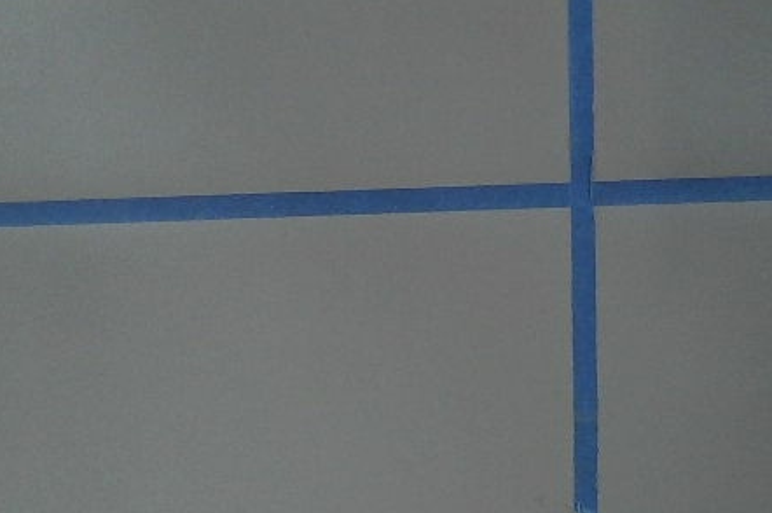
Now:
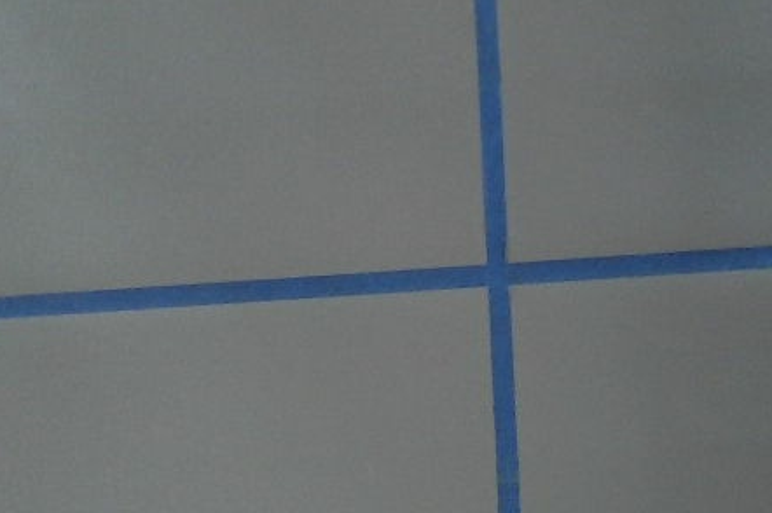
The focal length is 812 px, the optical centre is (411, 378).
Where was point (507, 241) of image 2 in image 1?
[594, 158]
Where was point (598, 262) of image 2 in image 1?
[694, 182]
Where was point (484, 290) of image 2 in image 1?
[566, 211]
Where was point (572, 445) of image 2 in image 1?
[655, 383]
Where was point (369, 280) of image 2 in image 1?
[440, 194]
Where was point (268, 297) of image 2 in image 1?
[328, 211]
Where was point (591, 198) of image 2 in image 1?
[690, 109]
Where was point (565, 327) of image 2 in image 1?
[654, 253]
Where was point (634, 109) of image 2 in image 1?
[743, 10]
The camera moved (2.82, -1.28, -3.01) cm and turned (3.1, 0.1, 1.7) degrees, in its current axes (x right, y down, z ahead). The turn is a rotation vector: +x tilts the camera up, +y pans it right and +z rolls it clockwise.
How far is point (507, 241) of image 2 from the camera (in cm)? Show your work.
Same point in image 1: (594, 158)
Lens distortion: small
Without the rotation = (594, 158) rotated by (-3.1, -0.1, -1.7) degrees = (584, 199)
Parallax in x = 584 - 507 = 77 px
Pixels from centre = 584 - 411 = 173 px
Depth = (focal length * move right - pixels from centre * move ahead) / parallax = (812 * 2.82 - 173 * (-3.01)) / 77 = (2289.84 - (-520.73)) / 77 = 2810.57 / 77 = 36.5 cm
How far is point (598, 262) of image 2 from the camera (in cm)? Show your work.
Same point in image 1: (694, 182)
Lens distortion: small
Without the rotation = (694, 182) rotated by (-3.1, -0.1, -1.7) degrees = (684, 220)
Parallax in x = 684 - 598 = 86 px
Pixels from centre = 684 - 411 = 273 px
Depth = (focal length * move right - pixels from centre * move ahead) / parallax = (812 * 2.82 - 273 * (-3.01)) / 86 = (2289.84 - (-821.73)) / 86 = 3111.57 / 86 = 36.2 cm
